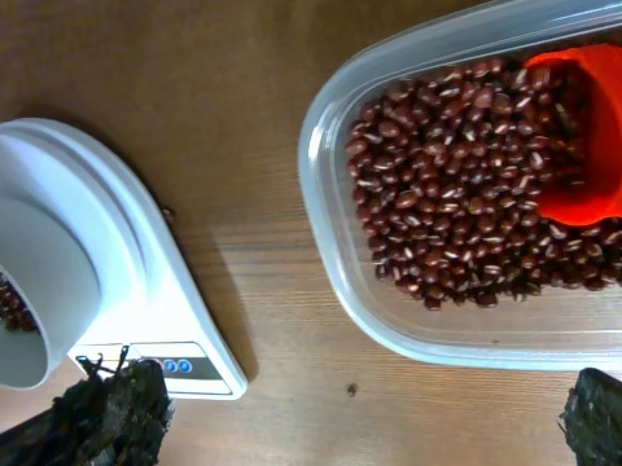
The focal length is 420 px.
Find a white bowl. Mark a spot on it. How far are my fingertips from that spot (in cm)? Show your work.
Where the fingertips would meet: at (372, 386), depth: about 9.5 cm
White bowl: at (33, 250), depth: about 21.5 cm
Ahead = object depth - fingertip depth = 21.5 - 9.5 = 12.0 cm
Right of the fingertips: about -17.6 cm
Down from the fingertips: about -2.5 cm
Straight-line distance = sqrt(ahead^2 + right^2 + down^2) = sqrt(12.0^2 + (-17.6)^2 + (-2.5)^2) = 21.4 cm
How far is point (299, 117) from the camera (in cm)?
21.6
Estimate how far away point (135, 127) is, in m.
0.25
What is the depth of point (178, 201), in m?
0.26
